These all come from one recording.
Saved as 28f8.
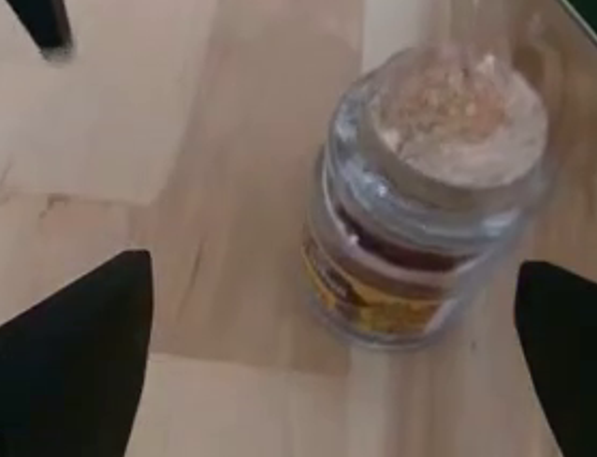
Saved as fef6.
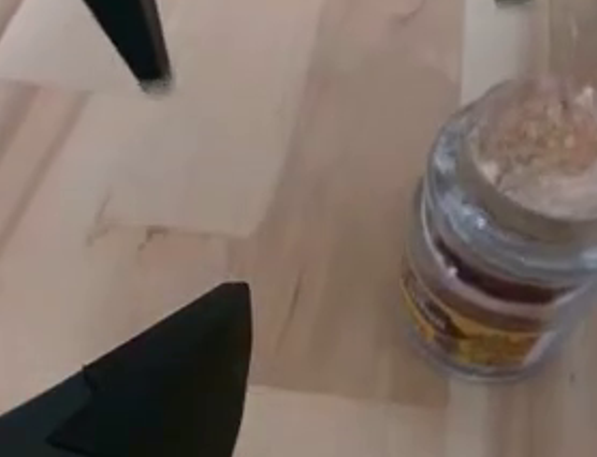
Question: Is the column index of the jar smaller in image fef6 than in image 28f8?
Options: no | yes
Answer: no

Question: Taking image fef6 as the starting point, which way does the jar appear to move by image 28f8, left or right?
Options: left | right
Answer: left

